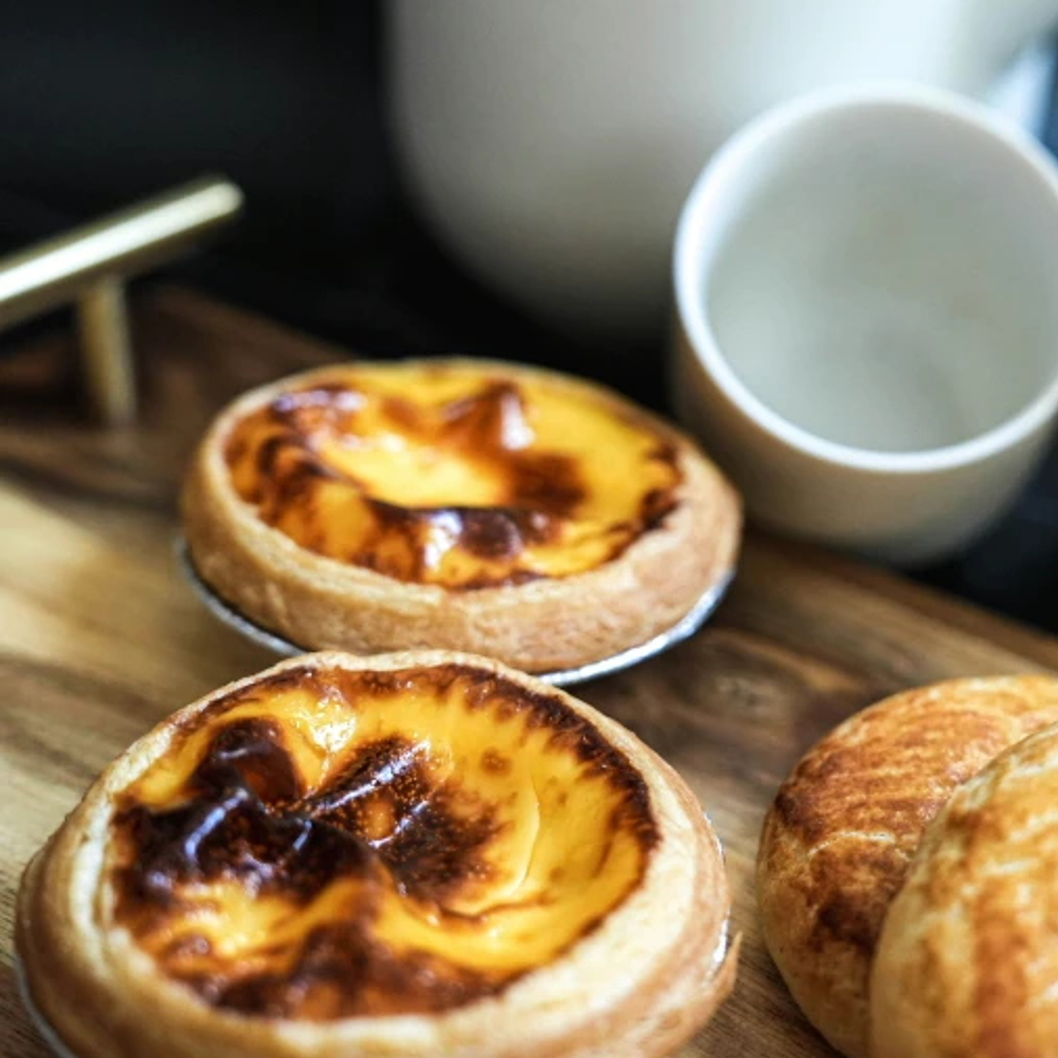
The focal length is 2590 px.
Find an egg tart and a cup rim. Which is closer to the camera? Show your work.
Egg tart: pixel (381, 904), depth ≈ 29.0 cm
Cup rim: pixel (916, 105), depth ≈ 40.3 cm
Comparison: 29.0 < 40.3
Closer to the camera: egg tart
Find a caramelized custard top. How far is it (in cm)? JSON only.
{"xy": [375, 843], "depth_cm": 31.0}
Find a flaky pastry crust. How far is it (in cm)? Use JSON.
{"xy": [412, 1048], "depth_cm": 27.5}
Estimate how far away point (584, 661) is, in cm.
35.9
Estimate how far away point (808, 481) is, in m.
0.39
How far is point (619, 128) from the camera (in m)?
0.41
